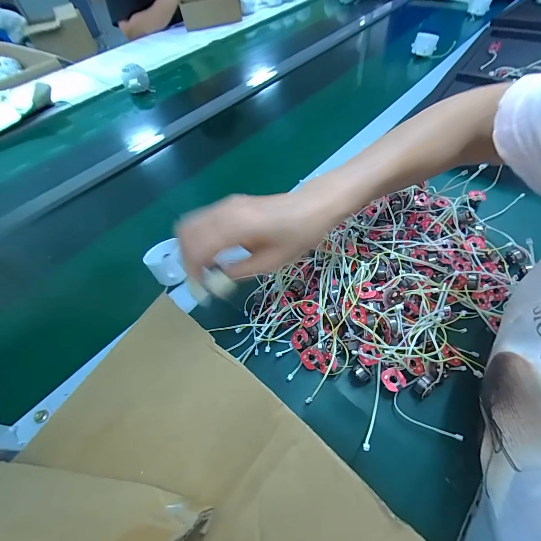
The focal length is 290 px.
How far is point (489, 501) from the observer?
161mm

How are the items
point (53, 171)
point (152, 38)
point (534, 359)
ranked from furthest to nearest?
point (152, 38) → point (53, 171) → point (534, 359)

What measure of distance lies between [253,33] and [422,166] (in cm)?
107.1

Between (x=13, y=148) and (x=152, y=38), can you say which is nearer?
(x=13, y=148)

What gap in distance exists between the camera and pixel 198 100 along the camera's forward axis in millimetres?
813

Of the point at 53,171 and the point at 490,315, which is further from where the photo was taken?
the point at 53,171

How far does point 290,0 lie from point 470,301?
4.663ft

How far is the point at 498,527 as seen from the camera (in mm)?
150

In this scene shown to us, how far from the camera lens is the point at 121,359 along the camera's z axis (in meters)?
0.248

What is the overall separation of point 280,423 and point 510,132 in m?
0.289

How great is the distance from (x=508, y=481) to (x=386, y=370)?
4.53 inches

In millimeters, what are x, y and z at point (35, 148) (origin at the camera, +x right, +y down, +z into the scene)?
(-532, -275, 651)

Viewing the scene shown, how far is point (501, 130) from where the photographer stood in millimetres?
236

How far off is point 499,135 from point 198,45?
1009 millimetres

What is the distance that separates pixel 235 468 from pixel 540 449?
0.176 meters

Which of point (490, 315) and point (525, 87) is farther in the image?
point (490, 315)

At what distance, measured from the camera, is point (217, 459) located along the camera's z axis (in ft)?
0.657

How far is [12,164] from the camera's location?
0.613 m

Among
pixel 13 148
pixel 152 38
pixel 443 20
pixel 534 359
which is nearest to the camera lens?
pixel 534 359

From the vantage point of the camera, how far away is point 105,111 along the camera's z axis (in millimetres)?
704

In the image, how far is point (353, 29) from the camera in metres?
0.912

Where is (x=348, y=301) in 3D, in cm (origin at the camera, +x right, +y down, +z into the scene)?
(7.9, 3.1, 29.1)

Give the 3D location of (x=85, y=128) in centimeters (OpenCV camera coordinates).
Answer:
(-44.3, -34.0, 68.8)
